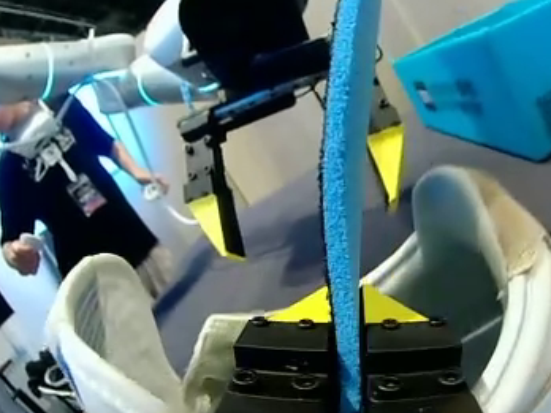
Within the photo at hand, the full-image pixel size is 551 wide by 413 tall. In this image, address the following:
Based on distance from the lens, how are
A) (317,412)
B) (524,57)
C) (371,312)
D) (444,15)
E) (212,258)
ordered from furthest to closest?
(444,15) > (212,258) > (524,57) > (371,312) > (317,412)

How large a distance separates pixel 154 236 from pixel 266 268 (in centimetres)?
74.1

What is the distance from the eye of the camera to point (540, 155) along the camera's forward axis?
0.242m

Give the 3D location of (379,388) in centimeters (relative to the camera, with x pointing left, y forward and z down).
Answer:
(-2.1, 6.6, 4.3)

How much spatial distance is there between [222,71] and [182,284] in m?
0.534

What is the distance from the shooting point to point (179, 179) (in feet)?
6.526

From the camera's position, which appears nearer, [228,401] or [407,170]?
[228,401]

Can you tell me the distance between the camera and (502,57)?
0.218 m

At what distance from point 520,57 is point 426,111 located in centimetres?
30.0

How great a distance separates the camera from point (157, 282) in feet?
3.431

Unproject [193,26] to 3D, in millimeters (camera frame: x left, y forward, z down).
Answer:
(51, 166, -98)

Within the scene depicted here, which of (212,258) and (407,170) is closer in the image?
(407,170)

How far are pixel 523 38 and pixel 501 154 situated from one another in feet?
0.474

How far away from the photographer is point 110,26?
5.300 metres

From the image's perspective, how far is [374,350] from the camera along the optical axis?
73 mm

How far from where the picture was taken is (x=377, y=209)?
405 millimetres

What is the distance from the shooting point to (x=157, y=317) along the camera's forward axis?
0.563 metres

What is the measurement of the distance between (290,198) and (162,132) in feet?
4.877

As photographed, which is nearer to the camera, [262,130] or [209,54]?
[209,54]

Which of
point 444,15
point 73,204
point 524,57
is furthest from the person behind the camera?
point 444,15

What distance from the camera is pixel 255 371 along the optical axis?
0.078 meters

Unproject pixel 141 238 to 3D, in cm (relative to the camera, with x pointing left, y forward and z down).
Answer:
(44.3, 103.4, 11.1)

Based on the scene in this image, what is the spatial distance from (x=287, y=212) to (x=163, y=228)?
152.9cm
